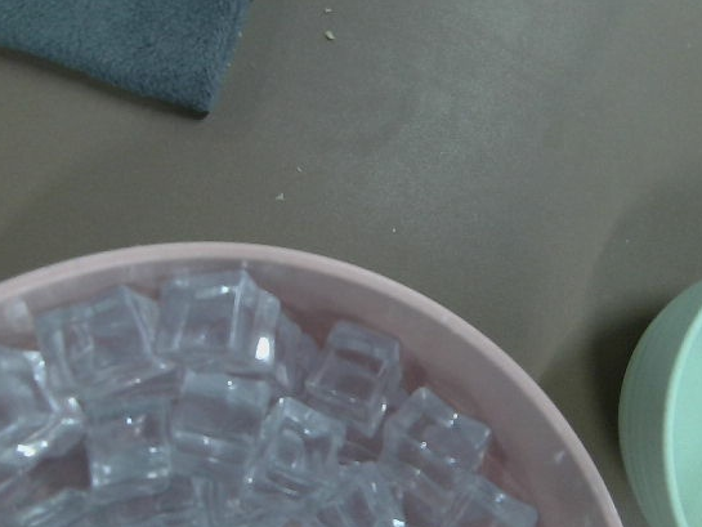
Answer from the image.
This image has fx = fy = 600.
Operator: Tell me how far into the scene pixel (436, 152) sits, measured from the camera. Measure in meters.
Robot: 0.244 m
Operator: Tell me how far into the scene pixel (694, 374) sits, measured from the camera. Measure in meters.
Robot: 0.251 m
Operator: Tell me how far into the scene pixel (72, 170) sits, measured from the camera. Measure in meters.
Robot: 0.214 m
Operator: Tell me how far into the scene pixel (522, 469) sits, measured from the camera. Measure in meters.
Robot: 0.161 m
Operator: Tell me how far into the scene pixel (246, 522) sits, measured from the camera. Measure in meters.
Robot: 0.150 m
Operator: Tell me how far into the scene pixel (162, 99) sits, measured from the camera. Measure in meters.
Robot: 0.217 m
